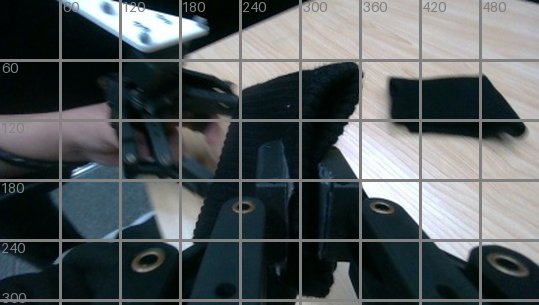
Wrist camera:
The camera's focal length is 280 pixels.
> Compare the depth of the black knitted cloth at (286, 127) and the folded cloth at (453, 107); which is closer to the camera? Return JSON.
{"answer": "black knitted cloth"}
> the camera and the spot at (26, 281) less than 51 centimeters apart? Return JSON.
{"answer": true}
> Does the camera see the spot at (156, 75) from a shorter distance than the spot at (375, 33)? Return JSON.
{"answer": true}
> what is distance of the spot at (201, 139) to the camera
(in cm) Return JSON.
{"answer_cm": 33.7}
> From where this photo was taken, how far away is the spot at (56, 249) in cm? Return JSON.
{"answer_cm": 36.8}
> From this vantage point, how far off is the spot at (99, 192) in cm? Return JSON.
{"answer_cm": 115.1}
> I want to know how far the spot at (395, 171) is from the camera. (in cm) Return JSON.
{"answer_cm": 26.7}
